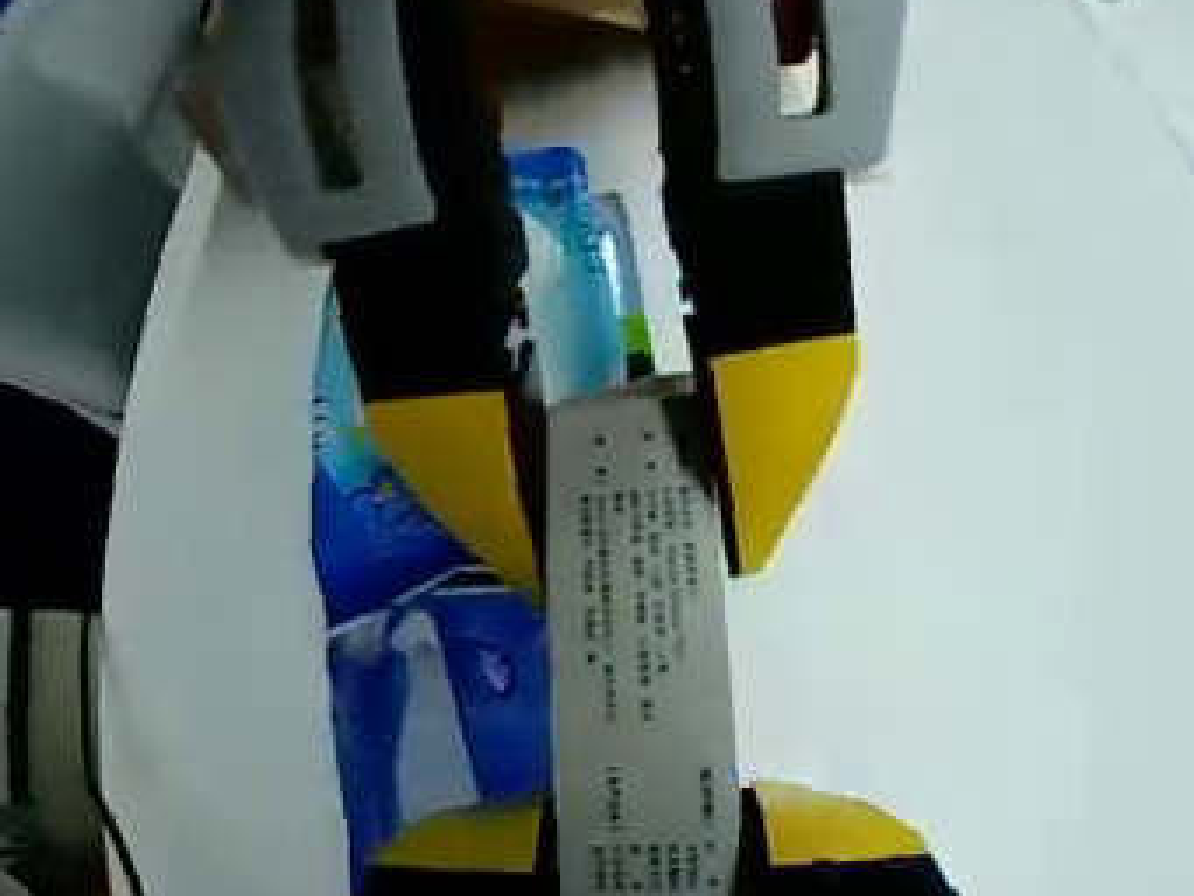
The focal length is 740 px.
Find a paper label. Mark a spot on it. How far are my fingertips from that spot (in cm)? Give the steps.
Where the fingertips would meet: pixel (709, 771), depth ≈ 12.8 cm
Paper label: pixel (632, 537), depth ≈ 12.3 cm
Forward = object depth − fingertip depth = 12.3 − 12.8 = -0.5 cm
Right of the fingertips ≈ -1.4 cm
Down from the fingertips ≈ -4.4 cm
Total distance = √(forward² + right² + down²) = √((-0.5)² + (-1.4)² + (-4.4)²) = 4.6 cm
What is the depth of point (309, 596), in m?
0.27
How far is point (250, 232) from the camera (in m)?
0.35
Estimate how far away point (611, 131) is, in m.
0.33
